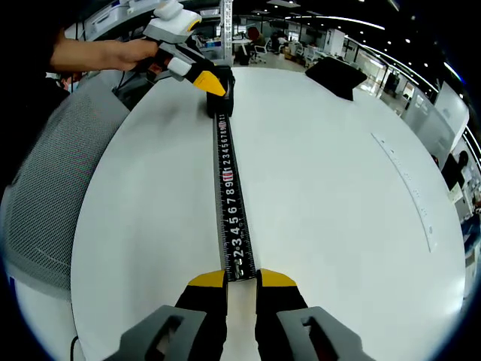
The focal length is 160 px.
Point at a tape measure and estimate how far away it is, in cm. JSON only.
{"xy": [239, 266], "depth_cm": 11.4}
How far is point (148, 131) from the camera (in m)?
0.231
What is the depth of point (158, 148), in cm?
20.1
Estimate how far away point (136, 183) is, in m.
0.167
